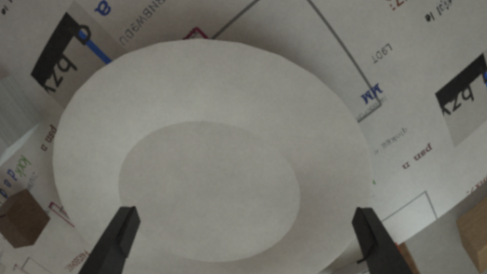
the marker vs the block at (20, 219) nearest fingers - The marker
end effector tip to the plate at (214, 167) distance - 2.5 inches
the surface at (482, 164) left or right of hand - Right
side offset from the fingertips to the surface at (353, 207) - 3.1 inches right
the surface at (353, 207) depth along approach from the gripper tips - 1.9 inches
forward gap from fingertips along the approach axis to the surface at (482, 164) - 2.5 inches
